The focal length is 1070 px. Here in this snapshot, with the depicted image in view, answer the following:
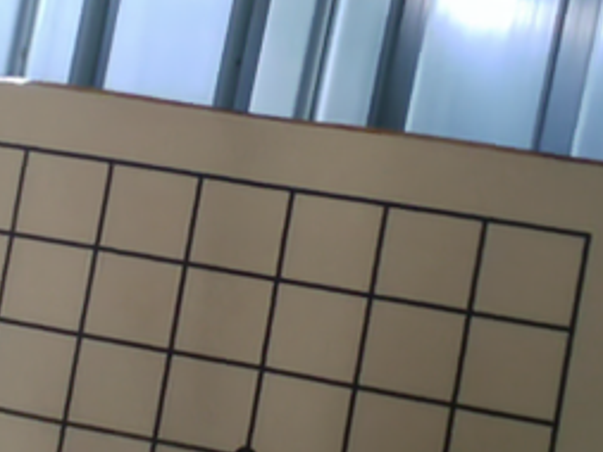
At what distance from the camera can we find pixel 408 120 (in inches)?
10.76

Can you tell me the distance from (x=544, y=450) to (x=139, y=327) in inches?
4.07

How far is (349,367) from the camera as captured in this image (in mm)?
263

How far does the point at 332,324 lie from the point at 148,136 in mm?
68

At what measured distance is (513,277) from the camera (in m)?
0.261

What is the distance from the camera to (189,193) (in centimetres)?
27.3

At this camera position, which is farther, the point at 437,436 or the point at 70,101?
the point at 70,101

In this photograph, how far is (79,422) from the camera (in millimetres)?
271

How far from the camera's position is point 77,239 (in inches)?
10.86

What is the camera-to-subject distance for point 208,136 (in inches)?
10.80

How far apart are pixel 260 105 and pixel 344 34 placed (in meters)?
0.028

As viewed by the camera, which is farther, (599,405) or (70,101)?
(70,101)

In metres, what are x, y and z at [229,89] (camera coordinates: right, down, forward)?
(-0.019, -0.036, 0.281)

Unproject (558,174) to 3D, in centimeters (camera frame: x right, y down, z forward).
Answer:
(6.1, -1.2, 26.2)

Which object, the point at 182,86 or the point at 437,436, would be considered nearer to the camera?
the point at 437,436

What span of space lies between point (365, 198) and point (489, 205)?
30 mm

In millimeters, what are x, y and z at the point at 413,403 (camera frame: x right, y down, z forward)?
(27, 43, 261)

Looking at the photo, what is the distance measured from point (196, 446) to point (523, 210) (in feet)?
0.324

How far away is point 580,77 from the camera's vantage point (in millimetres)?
269

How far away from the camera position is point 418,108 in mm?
273

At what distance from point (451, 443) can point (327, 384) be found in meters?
0.033
